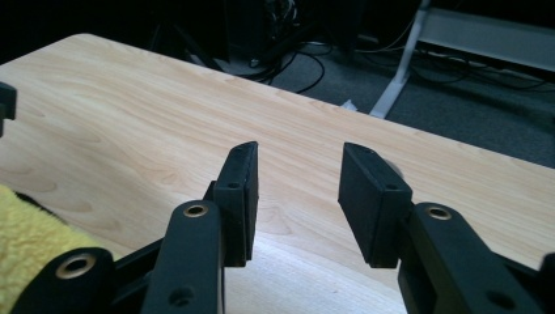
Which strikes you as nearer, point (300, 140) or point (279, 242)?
point (279, 242)

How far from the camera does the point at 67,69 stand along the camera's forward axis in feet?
1.343

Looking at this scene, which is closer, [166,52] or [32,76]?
[32,76]

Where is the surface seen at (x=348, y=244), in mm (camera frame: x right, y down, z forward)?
(55, 67, 218)

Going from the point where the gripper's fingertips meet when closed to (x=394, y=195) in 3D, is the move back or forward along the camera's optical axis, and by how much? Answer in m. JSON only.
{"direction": "back", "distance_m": 0.040}

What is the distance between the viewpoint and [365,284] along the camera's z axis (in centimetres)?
19.6

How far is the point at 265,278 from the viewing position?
201 millimetres

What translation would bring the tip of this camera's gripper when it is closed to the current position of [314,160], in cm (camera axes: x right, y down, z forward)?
(2.8, -0.3, 16.6)

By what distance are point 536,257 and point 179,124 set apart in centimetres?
33.7

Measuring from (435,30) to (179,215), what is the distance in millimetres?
1506

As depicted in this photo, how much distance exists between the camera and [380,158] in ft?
0.294

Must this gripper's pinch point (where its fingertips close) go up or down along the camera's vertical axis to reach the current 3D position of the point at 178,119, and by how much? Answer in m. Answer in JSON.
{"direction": "up", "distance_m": 0.049}

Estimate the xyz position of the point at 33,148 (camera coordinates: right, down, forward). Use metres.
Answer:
(-0.259, -0.009, 0.300)

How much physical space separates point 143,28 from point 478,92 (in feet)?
5.512

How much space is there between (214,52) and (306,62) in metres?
0.531

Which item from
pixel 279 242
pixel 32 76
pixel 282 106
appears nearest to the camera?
pixel 279 242

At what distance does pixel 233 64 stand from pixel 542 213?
1.507m

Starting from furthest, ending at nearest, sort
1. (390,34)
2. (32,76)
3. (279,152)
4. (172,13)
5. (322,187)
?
(390,34), (172,13), (32,76), (279,152), (322,187)

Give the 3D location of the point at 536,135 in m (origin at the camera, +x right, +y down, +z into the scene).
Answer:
(1.102, -0.091, 1.202)

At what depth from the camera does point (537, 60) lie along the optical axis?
113.4 centimetres

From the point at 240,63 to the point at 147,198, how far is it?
4.665 feet

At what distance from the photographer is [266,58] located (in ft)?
5.013

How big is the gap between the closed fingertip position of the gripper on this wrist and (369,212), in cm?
3.8

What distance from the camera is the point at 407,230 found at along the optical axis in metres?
0.071

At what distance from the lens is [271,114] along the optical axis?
0.329 m

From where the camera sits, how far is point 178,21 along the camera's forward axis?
55.13 inches

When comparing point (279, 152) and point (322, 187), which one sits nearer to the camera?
point (322, 187)
